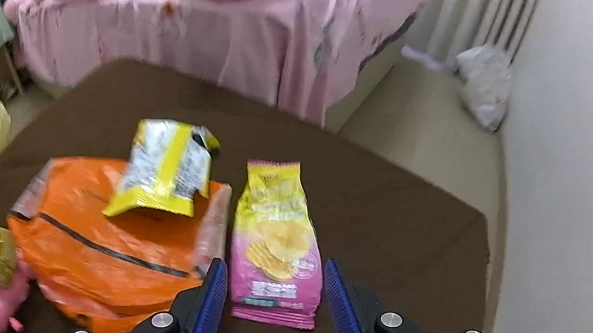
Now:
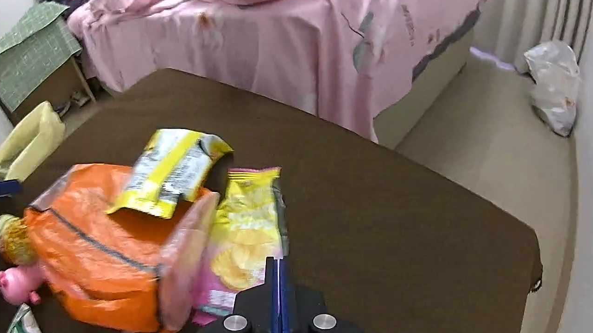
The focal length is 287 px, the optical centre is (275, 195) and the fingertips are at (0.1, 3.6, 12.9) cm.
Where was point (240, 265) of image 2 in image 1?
[278, 256]
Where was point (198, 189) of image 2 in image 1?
[209, 184]
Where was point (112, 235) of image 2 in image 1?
[122, 239]
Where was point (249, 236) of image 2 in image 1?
[280, 228]
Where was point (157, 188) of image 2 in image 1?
[172, 183]
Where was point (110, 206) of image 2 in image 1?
[111, 207]
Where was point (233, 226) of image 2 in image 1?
[259, 218]
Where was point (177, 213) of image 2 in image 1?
[197, 209]
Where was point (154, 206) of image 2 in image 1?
[172, 203]
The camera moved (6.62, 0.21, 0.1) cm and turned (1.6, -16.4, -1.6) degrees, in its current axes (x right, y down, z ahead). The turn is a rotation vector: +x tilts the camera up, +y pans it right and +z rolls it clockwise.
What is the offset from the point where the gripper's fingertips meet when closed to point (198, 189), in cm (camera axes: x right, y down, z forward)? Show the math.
In image 1: (209, 184)
Lens distortion: small
With the camera's turn undone = (209, 184) rotated by (-1.6, 16.4, 1.6) degrees = (293, 192)
Parallax in x = 293 - 198 = 95 px
Pixels from centre = 293 - 275 = 18 px
Depth = (focal length * move right - pixels from centre * move ahead) / parallax = (287 * 6.62 - 18 * 0.1) / 95 = (1899.94 - 1.8) / 95 = 1898.14 / 95 = 20.0 cm
Right of the camera = (x - centre x) * depth / focal length = (198 - 275) * 20.0 / 287 = -5.4 cm
Down from the camera = (y - centre y) * depth / focal length = (189 - 195) * 20.0 / 287 = -0.4 cm
Offset = (right, down, depth) - fingertips = (-5.4, -0.4, 20.0) - (0.1, 3.6, 12.9) = (-5.5, -4.0, 7.1) cm
Would closing now pinch that exact spot? no
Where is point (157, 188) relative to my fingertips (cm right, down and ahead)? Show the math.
In image 1: (172, 183)
Lens distortion: small
With the camera's turn undone = (172, 183) rotated by (-1.6, 16.4, 1.6) degrees = (259, 190)
Parallax in x = 259 - 157 = 102 px
Pixels from centre = 259 - 275 = -16 px
Depth = (focal length * move right - pixels from centre * move ahead) / parallax = (287 * 6.62 - (-16) * 0.1) / 102 = (1899.94 - (-1.6)) / 102 = 1901.54 / 102 = 18.6 cm
Right of the camera ≈ -8.1 cm
Down from the camera ≈ -0.5 cm
Offset = (right, down, depth) - fingertips = (-8.1, -0.5, 18.6) - (0.1, 3.6, 12.9) = (-8.2, -4.1, 5.7) cm
Would closing now pinch that exact spot? no
